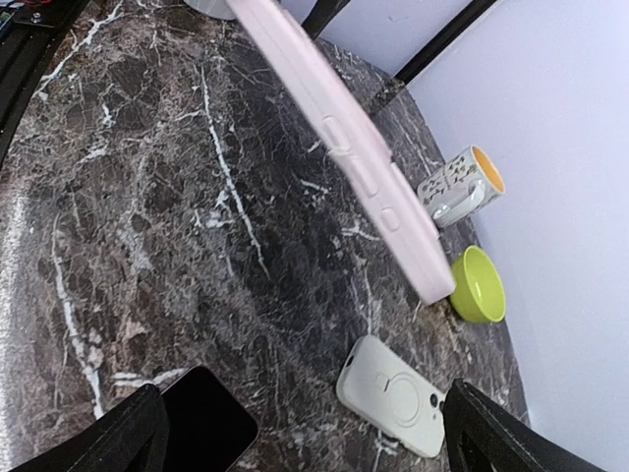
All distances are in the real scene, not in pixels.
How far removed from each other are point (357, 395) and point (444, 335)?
18.3cm

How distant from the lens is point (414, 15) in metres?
0.65

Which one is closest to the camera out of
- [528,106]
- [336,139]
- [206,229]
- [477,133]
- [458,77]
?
[336,139]

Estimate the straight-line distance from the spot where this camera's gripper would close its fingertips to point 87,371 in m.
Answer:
0.17

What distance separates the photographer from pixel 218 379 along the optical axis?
225 mm

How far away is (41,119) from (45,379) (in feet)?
0.72

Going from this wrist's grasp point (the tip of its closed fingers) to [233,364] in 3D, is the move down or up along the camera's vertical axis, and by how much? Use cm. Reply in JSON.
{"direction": "down", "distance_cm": 4.4}

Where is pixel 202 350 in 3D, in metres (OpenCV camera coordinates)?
(-0.075, 0.083, 0.230)

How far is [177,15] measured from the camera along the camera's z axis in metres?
0.40

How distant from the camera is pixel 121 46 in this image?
0.32 meters

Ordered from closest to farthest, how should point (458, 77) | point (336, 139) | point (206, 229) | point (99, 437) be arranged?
point (99, 437), point (336, 139), point (206, 229), point (458, 77)

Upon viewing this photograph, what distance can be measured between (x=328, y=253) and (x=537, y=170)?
473 mm

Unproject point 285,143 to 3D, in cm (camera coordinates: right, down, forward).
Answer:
(-2.3, -11.1, 39.1)

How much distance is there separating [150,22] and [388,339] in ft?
1.64

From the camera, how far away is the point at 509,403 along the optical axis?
0.42 meters

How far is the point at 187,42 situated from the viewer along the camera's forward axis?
0.38m

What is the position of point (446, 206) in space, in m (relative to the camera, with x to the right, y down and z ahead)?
(0.206, -0.043, 0.459)

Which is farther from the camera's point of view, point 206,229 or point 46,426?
point 206,229

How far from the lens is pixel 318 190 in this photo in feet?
1.26

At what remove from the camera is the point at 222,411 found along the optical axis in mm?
211

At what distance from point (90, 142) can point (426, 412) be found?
41.5cm

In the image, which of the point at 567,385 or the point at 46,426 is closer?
the point at 46,426

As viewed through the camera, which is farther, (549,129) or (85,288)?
(549,129)

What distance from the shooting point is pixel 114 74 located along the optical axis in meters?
0.29

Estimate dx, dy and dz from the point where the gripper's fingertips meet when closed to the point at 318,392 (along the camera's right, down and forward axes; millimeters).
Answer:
(11, 80, 171)

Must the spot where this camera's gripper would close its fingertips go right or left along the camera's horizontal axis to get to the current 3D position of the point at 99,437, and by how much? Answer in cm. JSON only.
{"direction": "left", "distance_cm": 5.0}

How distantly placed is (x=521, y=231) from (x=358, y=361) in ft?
1.51
